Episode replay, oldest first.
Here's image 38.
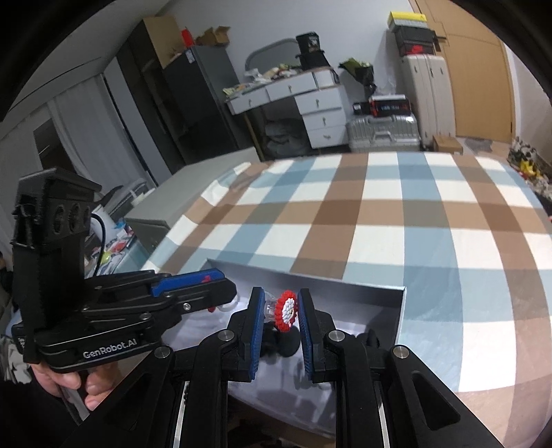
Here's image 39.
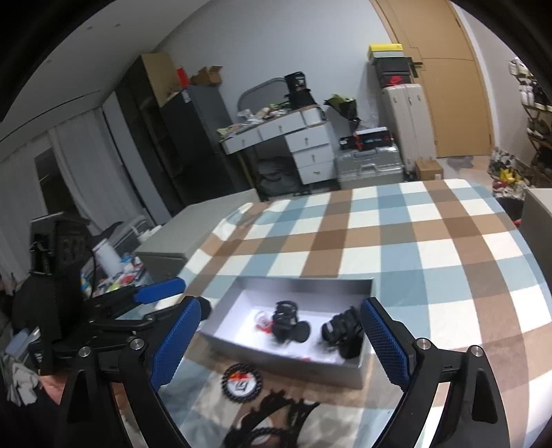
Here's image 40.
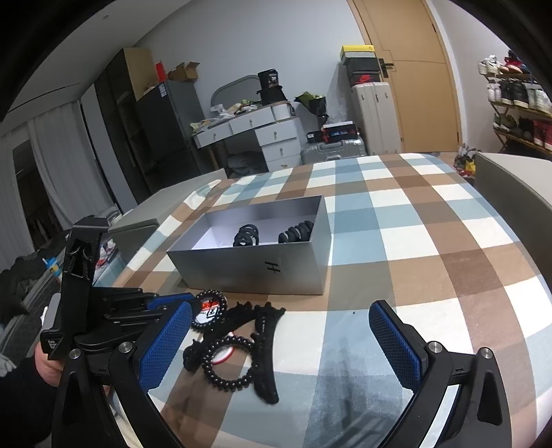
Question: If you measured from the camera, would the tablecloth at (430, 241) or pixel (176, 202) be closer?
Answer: The tablecloth at (430, 241)

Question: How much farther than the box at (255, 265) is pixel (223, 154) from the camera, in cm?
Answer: 193.6 centimetres

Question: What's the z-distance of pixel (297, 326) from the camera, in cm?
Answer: 17.9 centimetres

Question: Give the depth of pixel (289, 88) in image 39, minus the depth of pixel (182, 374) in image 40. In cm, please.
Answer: 123.0 centimetres

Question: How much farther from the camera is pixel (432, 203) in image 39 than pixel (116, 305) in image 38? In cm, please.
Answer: 26.6 centimetres

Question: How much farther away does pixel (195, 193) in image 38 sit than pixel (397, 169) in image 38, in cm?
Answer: 11.6 centimetres

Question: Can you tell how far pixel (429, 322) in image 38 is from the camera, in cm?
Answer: 14.1 centimetres

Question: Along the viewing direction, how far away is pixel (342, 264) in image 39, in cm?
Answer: 32.3 centimetres

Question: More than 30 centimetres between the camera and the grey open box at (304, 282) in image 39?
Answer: No

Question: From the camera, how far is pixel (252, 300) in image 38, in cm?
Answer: 10.6 centimetres

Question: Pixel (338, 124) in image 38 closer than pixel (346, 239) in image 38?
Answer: No

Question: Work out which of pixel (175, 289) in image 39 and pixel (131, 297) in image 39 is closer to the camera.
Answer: Pixel (131, 297) in image 39

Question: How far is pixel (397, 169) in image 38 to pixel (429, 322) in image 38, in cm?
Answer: 29.4 centimetres

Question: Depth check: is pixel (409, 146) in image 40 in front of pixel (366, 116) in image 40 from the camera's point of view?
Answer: No

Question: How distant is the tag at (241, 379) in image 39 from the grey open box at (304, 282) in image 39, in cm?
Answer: 13.7 centimetres

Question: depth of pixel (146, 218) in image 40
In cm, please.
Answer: 50.6 centimetres

